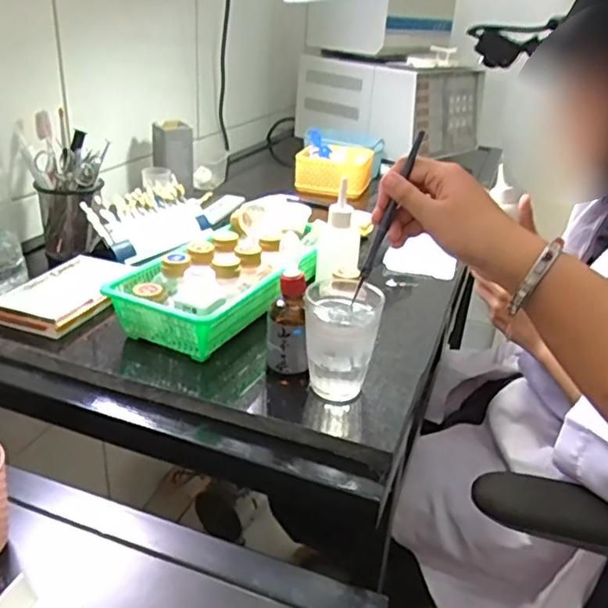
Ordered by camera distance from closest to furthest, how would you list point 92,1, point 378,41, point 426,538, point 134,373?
point 134,373 → point 426,538 → point 92,1 → point 378,41

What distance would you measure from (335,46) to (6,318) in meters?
1.051

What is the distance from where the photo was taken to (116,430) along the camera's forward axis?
519 millimetres

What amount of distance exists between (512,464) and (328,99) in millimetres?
965

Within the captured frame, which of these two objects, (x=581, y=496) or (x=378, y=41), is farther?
(x=378, y=41)

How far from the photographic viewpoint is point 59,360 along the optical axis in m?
0.563

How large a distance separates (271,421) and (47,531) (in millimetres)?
196

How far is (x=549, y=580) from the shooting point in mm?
707

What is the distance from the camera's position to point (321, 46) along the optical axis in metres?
1.407

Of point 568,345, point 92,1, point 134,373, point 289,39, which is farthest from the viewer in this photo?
point 289,39

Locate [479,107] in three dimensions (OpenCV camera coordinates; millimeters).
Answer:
(438, -490, 1473)

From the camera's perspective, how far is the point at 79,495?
0.496 metres

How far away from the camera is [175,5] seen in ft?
3.510

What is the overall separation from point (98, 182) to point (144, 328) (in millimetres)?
311

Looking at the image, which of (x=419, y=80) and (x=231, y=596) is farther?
(x=419, y=80)

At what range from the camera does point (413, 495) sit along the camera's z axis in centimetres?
76.9

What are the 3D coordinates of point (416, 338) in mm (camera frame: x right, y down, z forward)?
(122, 38, 639)

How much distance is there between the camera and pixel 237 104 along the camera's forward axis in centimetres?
166.2

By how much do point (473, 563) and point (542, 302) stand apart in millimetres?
464

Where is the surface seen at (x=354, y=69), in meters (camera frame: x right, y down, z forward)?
(0.112, -0.518, 1.307)

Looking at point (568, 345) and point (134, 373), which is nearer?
point (568, 345)

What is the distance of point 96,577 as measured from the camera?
43.7 centimetres

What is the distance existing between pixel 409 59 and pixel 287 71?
360 millimetres
